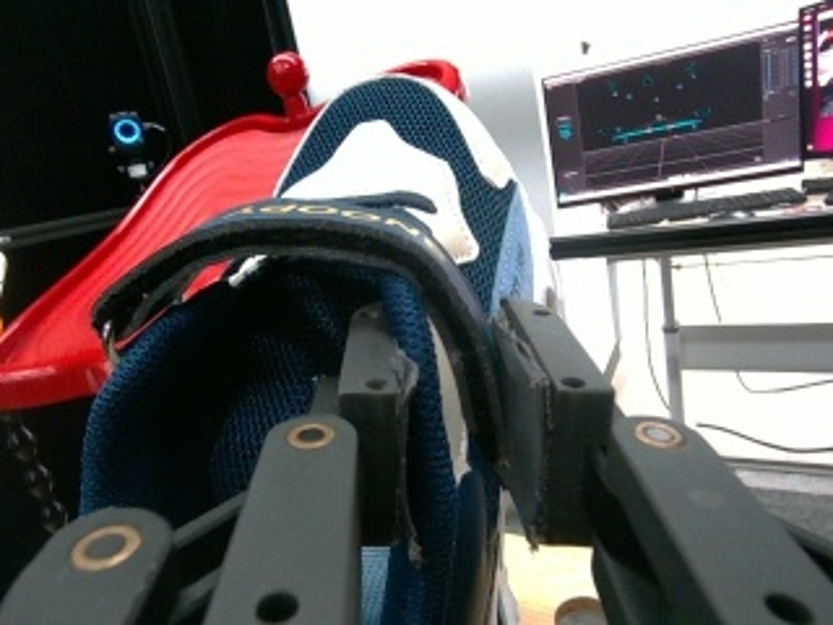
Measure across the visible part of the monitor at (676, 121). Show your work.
Physical size ≈ 34.9 cm
Opposite edges: (664, 54), (689, 187)
Size in pixels = √((689 − 664)² + (187 − 54)²) = 135 px
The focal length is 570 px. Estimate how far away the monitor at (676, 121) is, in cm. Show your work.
Distance = focal length × physical size ÷ size in pixels = 570 × 34.9 ÷ 135 = 147.4 cm
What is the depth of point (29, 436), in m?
0.37
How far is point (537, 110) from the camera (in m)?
1.58
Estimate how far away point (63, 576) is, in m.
0.05
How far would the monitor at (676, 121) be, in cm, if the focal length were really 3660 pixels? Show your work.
Distance = focal length × physical size ÷ size in pixels = 3660 × 34.9 ÷ 135 = 946.2 cm
